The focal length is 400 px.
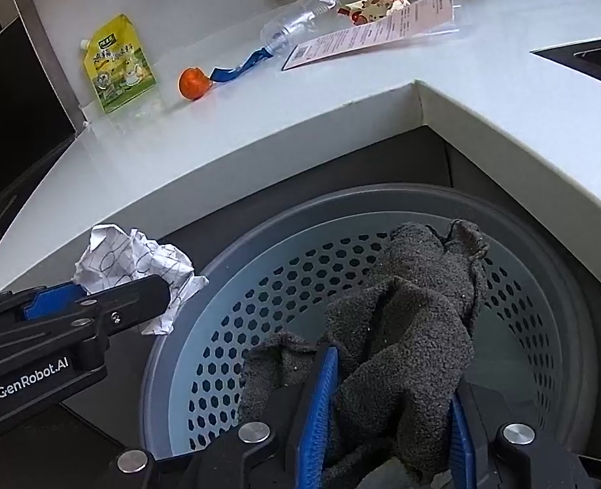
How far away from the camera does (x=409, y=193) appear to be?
0.876ft

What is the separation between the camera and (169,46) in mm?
717

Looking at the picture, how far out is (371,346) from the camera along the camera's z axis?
0.119m

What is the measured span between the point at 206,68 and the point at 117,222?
442 mm

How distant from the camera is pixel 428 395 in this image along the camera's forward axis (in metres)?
0.087

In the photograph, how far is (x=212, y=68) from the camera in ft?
1.961

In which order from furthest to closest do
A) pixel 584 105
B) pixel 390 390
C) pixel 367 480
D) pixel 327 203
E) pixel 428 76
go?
pixel 367 480, pixel 327 203, pixel 428 76, pixel 584 105, pixel 390 390

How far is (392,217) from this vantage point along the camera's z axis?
286mm

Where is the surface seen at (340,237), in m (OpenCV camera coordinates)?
(0.031, -0.006, 0.312)

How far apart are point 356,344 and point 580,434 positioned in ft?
0.342

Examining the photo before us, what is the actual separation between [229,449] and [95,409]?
0.411 metres

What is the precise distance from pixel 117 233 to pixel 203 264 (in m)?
0.150

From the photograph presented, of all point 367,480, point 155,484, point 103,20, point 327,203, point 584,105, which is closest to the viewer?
point 155,484

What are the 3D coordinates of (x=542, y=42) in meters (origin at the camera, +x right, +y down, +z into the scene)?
(0.186, -0.169, 0.254)

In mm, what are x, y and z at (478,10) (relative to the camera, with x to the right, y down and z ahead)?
(196, -285, 388)

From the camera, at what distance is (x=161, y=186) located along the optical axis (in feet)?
0.891

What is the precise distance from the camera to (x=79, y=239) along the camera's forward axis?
0.280m

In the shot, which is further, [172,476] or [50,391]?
[50,391]

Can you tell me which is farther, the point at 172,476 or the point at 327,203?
the point at 327,203

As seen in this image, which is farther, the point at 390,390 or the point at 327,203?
the point at 327,203

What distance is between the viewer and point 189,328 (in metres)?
0.277

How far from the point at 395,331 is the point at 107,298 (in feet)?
0.373

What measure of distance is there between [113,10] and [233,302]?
0.704 metres
